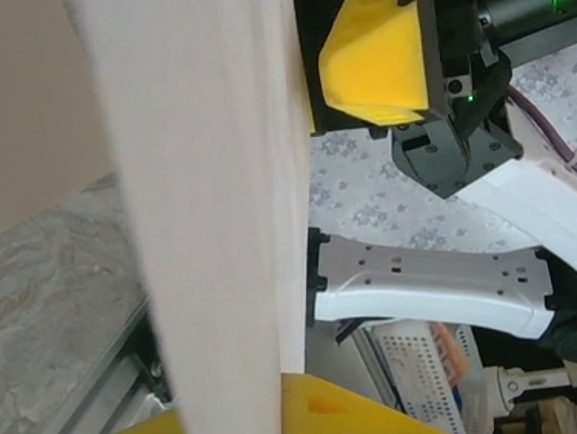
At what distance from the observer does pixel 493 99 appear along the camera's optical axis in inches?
13.87

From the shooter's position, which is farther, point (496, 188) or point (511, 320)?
point (511, 320)

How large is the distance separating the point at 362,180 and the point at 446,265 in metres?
0.332

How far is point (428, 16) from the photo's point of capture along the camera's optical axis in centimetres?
19.9

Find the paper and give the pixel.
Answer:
(188, 120)

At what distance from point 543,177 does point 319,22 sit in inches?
8.79

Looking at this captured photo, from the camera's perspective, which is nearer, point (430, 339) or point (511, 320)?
point (511, 320)

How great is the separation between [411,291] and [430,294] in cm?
1.5

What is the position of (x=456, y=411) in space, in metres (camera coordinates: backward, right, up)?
(-1.057, 0.286, -0.332)

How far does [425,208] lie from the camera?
83.6 cm

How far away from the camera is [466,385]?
116.9 cm

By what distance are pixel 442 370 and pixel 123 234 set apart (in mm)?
686

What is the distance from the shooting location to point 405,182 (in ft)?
2.705

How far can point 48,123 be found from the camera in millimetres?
491

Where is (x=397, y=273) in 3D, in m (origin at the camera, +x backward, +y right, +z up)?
(-0.519, 0.092, -0.047)

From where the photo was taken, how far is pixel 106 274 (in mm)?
514

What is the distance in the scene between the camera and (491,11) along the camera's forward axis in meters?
0.299
